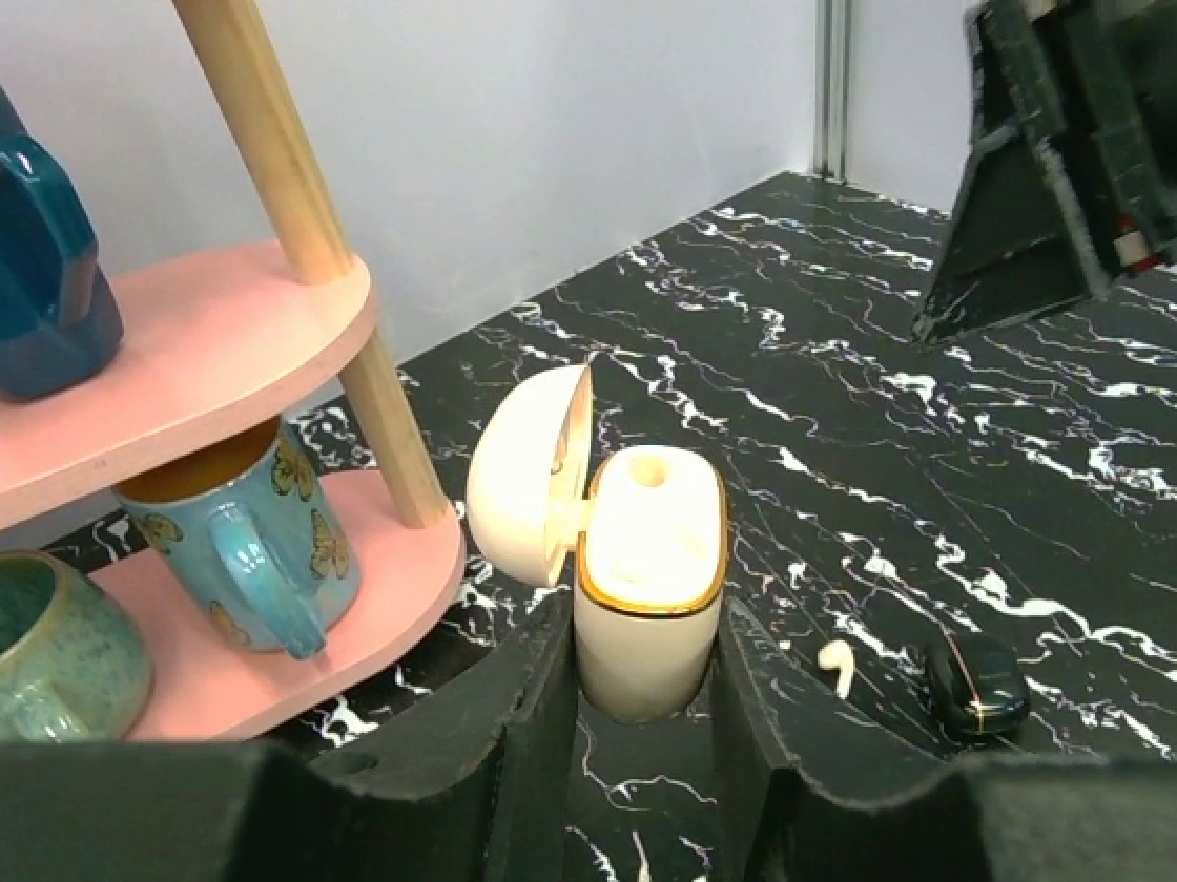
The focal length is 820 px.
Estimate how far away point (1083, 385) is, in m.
0.582
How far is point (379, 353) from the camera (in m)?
0.434
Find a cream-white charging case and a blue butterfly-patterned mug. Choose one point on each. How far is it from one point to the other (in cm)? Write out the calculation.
Cream-white charging case: at (646, 534), depth ≈ 12.6 cm
Blue butterfly-patterned mug: at (236, 515), depth ≈ 37.4 cm
Difference in the image plane ≈ 19.0 cm
Depth difference = 37.4 - 12.6 = 24.8 cm
Straight-line distance = √(difference in the image plane² + depth difference²) = √(19.0² + 24.8²) = 31.2 cm
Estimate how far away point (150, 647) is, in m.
0.457
